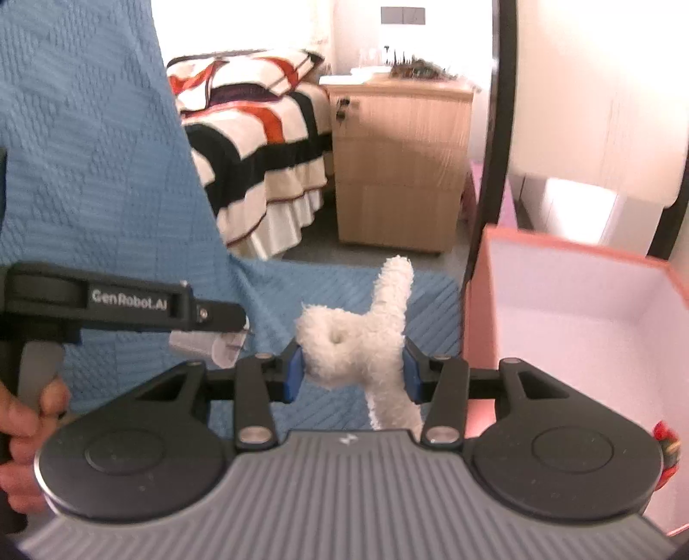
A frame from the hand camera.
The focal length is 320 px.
camera depth of pixel (265, 413): 0.064 meters
depth at pixel (124, 211): 0.307 meters
lens-to-pixel (234, 244) distance: 0.592 meters
sensor-to-pixel (227, 200) distance: 0.561 meters
estimated depth of pixel (398, 497): 0.041 meters
farther from lens, pixel (431, 90) or pixel (497, 209): pixel (431, 90)
